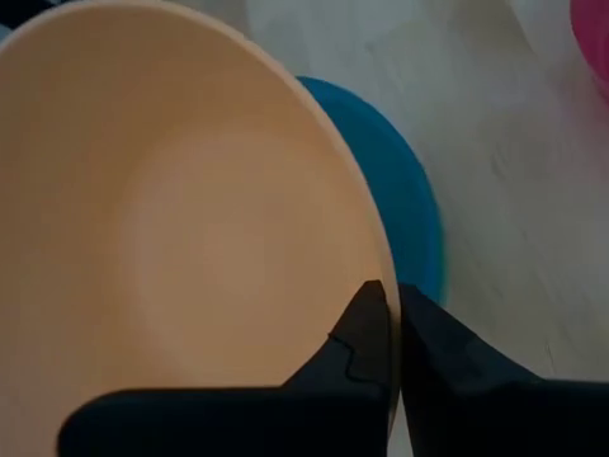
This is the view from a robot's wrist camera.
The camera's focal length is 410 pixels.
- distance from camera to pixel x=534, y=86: 20.9 cm
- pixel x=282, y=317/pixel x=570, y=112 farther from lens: Pixel x=570, y=112
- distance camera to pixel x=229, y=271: 14.9 cm
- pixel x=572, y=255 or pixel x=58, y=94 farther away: Pixel x=572, y=255
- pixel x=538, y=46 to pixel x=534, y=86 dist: 2.4 cm
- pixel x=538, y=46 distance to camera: 21.2 cm
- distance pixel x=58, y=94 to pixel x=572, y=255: 21.6 cm
